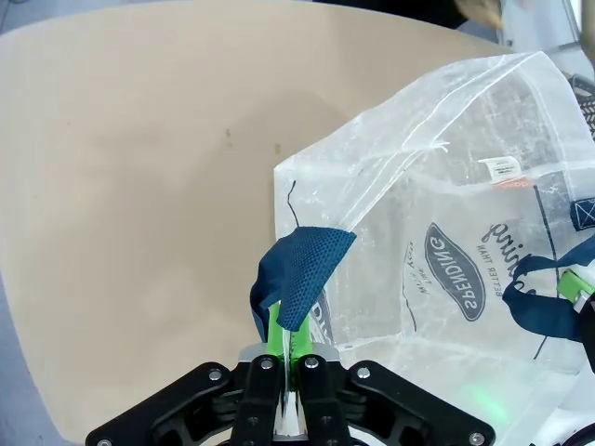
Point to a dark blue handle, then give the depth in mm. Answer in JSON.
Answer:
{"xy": [302, 274], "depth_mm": 124}

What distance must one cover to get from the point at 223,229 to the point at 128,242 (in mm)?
113

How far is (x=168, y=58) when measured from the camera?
0.35 m

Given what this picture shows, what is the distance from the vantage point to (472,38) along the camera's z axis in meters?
0.44

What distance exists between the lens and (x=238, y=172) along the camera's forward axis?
385mm

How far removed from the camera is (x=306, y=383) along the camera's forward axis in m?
0.10

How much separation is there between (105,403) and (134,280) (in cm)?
18.6

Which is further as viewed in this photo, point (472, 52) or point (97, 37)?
point (472, 52)

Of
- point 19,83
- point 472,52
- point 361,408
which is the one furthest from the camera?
point 472,52

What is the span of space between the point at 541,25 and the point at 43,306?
2034 millimetres

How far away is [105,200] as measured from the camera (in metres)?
0.35

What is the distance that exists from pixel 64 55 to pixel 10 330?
365mm

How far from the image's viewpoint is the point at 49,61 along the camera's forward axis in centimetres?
30.8

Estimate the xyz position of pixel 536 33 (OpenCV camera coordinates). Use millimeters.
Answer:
(1214, -966, 1124)

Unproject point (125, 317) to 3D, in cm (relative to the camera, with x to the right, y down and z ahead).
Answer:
(-19.7, 10.5, 36.4)

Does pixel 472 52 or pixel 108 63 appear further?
pixel 472 52

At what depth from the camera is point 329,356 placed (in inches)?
4.48

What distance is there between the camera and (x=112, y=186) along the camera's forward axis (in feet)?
1.15
